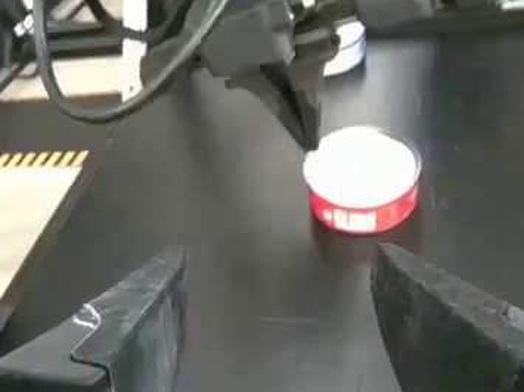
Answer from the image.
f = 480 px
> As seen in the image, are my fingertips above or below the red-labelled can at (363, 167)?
The fingertips appear below the red-labelled can at (363, 167) in the image.
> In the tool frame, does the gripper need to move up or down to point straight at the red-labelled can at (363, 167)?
In the end effector's frame, the vertical direction toward the red-labelled can at (363, 167) is down.
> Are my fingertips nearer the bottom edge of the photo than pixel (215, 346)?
No.
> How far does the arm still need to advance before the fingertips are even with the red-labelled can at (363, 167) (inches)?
The approach depth from the fingertips to the red-labelled can at (363, 167) is about 9.6 inches.
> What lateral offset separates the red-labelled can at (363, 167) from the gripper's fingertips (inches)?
The sideways correction needed to align the end effector with the red-labelled can at (363, 167) is 3.0 inches right.
